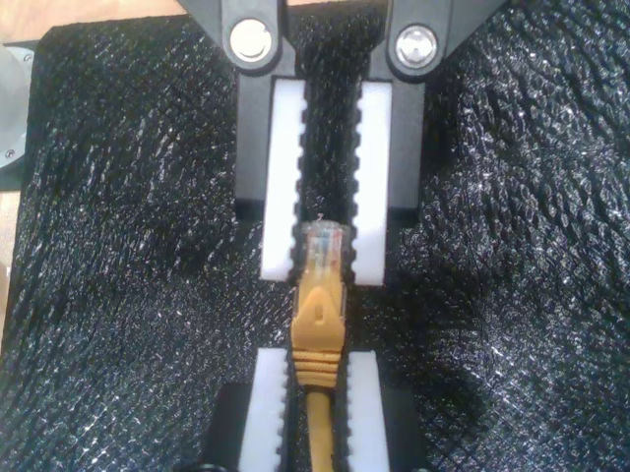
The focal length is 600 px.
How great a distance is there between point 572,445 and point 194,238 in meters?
0.257

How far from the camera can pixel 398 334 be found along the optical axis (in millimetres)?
360

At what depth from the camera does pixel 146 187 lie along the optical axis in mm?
410

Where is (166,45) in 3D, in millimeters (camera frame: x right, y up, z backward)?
(-112, 136, -434)

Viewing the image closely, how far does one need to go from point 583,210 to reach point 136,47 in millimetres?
324

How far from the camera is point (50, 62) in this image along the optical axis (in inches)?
17.65

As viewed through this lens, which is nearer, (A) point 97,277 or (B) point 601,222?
(B) point 601,222

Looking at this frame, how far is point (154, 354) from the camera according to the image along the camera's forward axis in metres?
0.381

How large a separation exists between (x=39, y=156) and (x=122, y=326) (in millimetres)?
142

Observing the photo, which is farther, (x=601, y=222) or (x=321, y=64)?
(x=321, y=64)

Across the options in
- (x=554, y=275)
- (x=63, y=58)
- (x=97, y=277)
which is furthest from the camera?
(x=63, y=58)

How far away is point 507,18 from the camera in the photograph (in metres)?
0.401

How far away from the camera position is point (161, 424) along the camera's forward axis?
36.9 cm

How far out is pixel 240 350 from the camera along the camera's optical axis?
1.224 ft

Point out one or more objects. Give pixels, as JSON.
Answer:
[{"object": "long yellow-orange network cable", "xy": [319, 324]}]

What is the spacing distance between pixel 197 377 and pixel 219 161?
0.142 metres

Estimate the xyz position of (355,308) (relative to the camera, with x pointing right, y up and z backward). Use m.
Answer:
(0.021, -0.046, -0.367)

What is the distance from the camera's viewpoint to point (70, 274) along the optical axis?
0.405 metres
